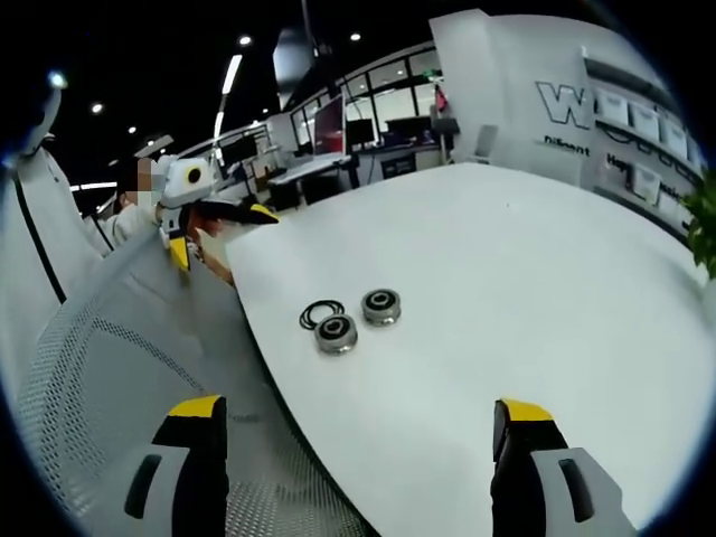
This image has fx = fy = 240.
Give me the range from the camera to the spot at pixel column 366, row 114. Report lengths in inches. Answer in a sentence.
The distance between the lens and the spot at pixel column 366, row 114 is 132.3 inches.
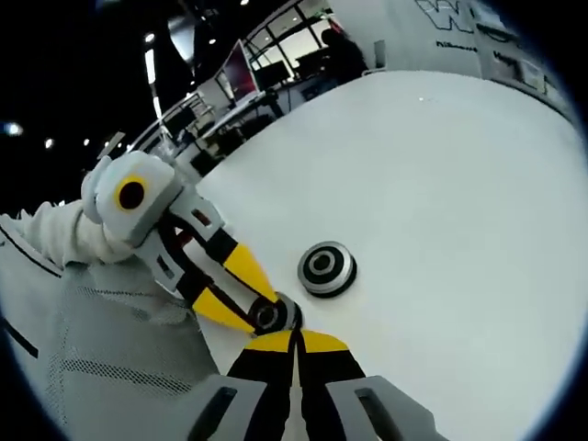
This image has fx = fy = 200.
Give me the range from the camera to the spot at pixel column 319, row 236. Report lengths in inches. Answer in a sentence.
The distance between the lens and the spot at pixel column 319, row 236 is 7.3 inches.
